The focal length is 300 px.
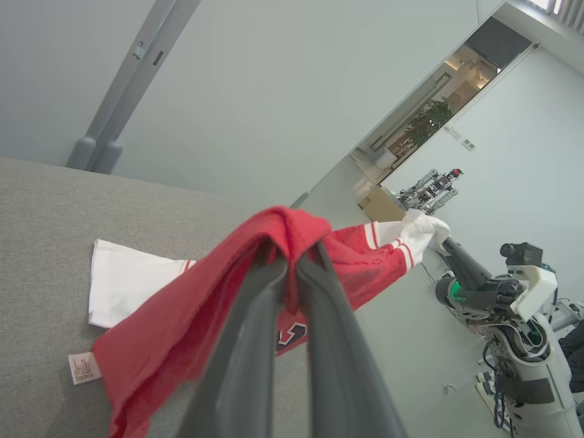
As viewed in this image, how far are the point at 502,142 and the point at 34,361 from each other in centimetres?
420.9

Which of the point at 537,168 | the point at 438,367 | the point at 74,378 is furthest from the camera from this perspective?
the point at 537,168

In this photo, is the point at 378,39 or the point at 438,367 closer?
the point at 378,39

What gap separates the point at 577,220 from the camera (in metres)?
3.007

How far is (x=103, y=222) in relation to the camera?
0.392 m

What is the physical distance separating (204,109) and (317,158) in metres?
0.625

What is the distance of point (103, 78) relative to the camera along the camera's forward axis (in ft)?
1.936

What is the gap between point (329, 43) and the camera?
83.6 centimetres

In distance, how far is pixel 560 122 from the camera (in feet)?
10.108

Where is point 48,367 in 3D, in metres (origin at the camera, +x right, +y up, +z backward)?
(-0.218, -0.133, -0.253)

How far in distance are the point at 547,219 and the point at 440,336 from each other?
200.8 cm

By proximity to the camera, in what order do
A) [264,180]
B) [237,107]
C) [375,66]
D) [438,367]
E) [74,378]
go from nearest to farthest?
[74,378]
[237,107]
[375,66]
[264,180]
[438,367]

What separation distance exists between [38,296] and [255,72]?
0.709 meters

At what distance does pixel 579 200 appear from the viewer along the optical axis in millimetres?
3001

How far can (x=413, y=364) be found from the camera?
1692 mm

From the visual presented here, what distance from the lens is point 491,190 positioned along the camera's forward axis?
11.257ft

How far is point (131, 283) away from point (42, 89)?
1.601 ft

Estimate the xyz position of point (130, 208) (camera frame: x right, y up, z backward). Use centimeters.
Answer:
(-24.7, 1.6, -44.4)

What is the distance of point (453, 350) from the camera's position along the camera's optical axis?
224.1 cm

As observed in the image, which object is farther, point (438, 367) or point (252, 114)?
point (438, 367)

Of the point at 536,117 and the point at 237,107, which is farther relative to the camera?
the point at 536,117

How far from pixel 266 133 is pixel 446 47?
31.57 inches

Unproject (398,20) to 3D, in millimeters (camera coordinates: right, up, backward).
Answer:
(332, 616, -899)
